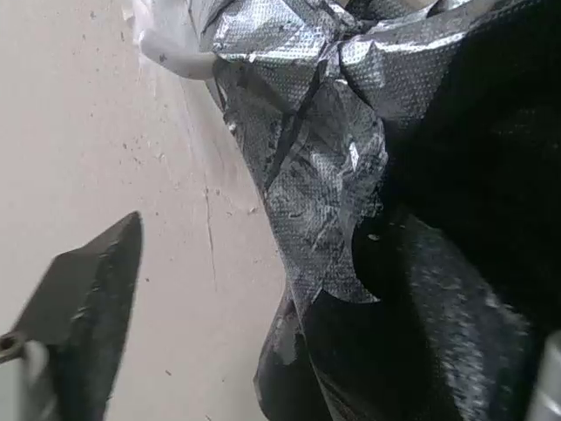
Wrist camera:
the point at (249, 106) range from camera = 13.2 centimetres.
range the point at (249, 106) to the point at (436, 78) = 5.5 centimetres.
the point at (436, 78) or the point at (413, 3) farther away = The point at (413, 3).
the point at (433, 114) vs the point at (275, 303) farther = The point at (275, 303).
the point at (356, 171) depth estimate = 12.3 centimetres.
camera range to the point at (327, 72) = 11.7 centimetres.
